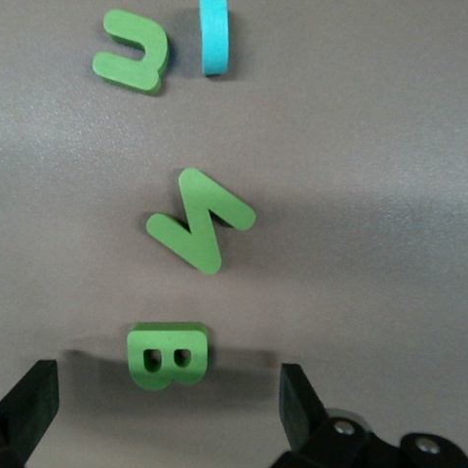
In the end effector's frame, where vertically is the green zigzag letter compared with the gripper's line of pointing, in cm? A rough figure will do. 7 up
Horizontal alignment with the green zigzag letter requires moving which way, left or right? right
